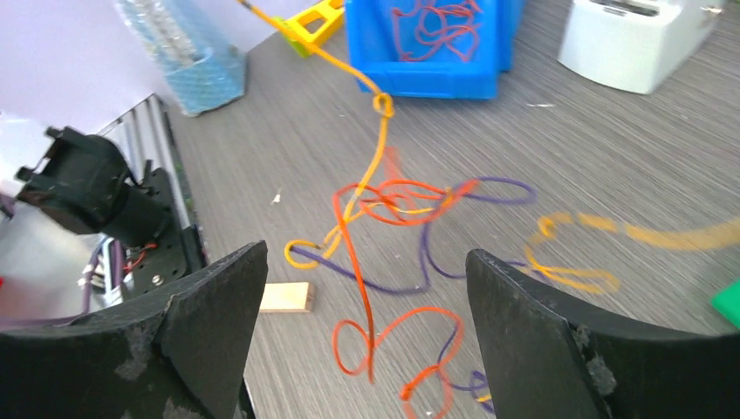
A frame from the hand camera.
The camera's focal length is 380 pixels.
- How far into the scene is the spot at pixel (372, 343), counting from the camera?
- 31.0 cm
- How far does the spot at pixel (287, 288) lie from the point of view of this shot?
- 34.7 cm
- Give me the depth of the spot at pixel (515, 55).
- 40.9 cm
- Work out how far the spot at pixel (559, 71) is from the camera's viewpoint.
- 37.8 cm
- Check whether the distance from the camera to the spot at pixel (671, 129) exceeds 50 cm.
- no
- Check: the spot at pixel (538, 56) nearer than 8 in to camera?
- no
